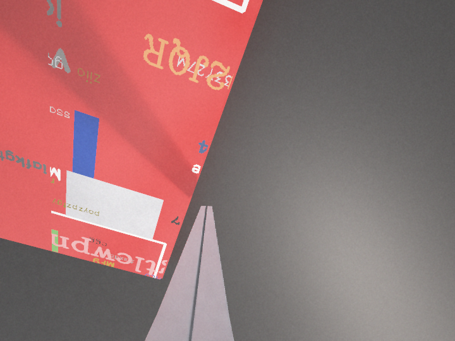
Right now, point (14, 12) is 0.12 m from the gripper tips.
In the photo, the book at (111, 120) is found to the left of the gripper.
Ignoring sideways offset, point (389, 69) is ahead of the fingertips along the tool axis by 0.03 m.
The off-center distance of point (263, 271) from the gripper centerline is 0.04 m right.
